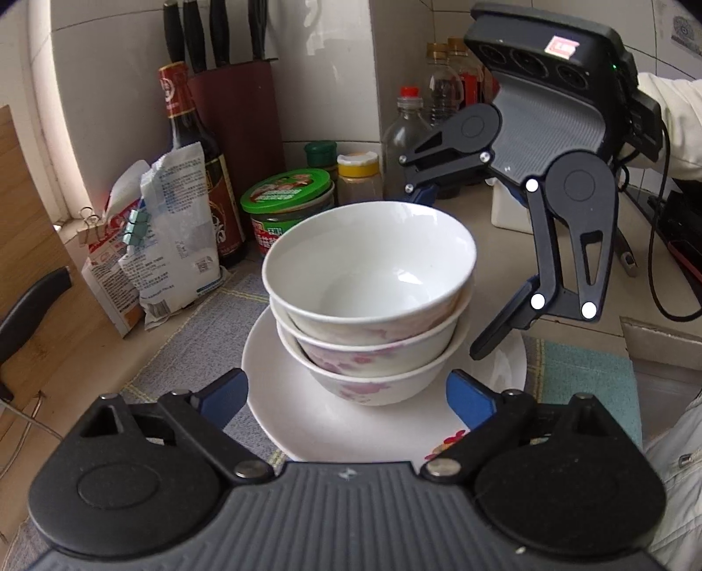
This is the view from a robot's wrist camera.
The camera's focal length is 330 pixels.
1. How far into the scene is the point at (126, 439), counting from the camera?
61 mm from the camera.
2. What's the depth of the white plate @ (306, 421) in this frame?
Approximately 198 mm.
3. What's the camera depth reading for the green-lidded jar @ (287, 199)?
It's roughly 333 mm from the lens.
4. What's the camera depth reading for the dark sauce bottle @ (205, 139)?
The depth is 292 mm.
